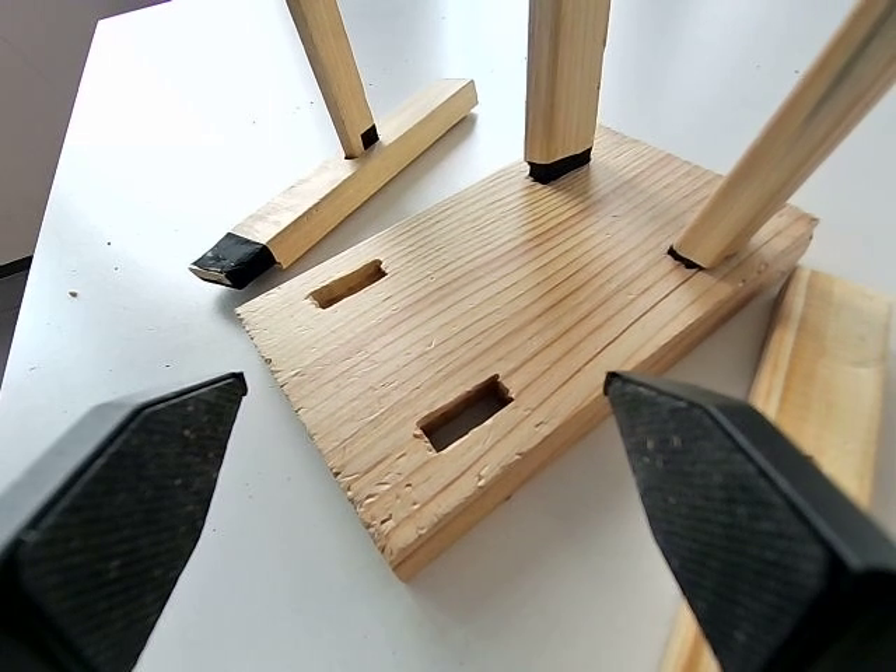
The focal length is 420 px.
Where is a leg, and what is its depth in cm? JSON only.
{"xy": [567, 28], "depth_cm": 17.8}
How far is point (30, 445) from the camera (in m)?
0.187
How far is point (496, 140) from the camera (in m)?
0.297
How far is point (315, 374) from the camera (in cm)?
16.7
